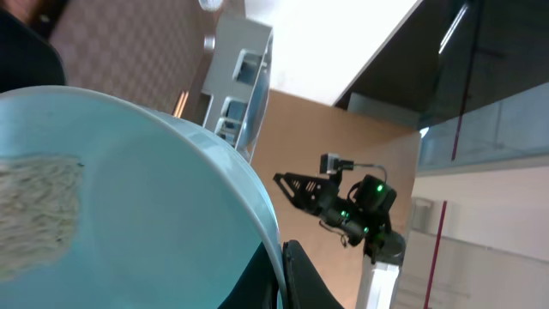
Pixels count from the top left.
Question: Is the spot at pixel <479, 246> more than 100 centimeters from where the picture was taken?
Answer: yes

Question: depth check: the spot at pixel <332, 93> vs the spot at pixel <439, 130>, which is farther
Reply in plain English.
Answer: The spot at pixel <439, 130> sits farther back.

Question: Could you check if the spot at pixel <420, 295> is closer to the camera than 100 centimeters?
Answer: no

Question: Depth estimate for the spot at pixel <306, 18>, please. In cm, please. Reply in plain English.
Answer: Somewhere near 67.5 centimeters.

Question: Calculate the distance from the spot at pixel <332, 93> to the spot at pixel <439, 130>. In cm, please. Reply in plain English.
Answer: Roughly 203.9 centimeters.

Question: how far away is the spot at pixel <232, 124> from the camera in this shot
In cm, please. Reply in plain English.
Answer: I'd say 50.5 centimeters.

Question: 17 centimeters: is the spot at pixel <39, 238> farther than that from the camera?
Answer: no

